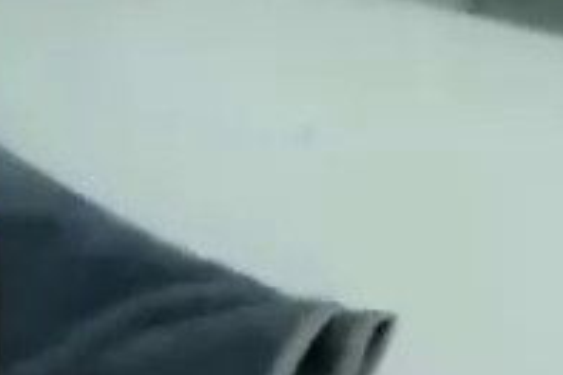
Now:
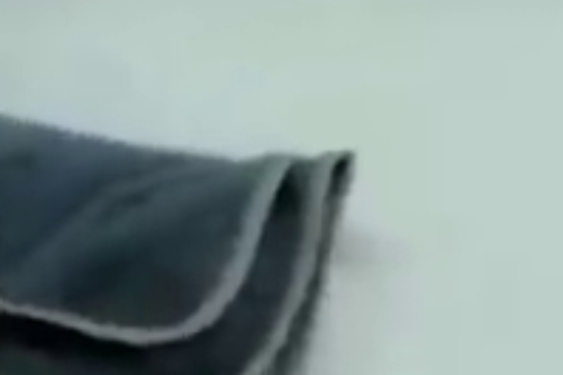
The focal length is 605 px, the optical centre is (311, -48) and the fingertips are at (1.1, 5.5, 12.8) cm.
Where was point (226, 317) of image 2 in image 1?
out of view
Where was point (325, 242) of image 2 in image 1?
out of view
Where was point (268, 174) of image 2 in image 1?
[304, 325]
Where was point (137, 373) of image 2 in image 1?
out of view
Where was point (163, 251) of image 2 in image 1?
out of view
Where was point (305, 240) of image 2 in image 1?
out of view
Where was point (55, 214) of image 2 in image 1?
[69, 311]
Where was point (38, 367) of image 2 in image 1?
out of view
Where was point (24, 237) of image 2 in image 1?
[30, 332]
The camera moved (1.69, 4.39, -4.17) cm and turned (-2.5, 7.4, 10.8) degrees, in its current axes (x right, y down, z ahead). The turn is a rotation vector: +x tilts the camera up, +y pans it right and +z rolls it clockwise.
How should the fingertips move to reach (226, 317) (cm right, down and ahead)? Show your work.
Same point in image 1: out of view, so can't triangulate
Depth by eye ≈ 19.3 cm
Right of the camera ≈ -3.2 cm
Down from the camera ≈ 13.5 cm
Offset = (right, down, depth) - fingertips = (-3.2, 13.5, 19.3) - (1.1, 5.5, 12.8) = (-4.3, 8.0, 6.5) cm
Between the fingers? no
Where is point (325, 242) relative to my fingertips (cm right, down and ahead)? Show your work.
Same point in image 1: out of view, so can't triangulate
Depth by eye ≈ 24.3 cm
Right of the camera ≈ 0.6 cm
Down from the camera ≈ 12.7 cm
Offset = (right, down, depth) - fingertips = (0.6, 12.7, 24.3) - (1.1, 5.5, 12.8) = (-0.5, 7.2, 11.5) cm
Between the fingers? no
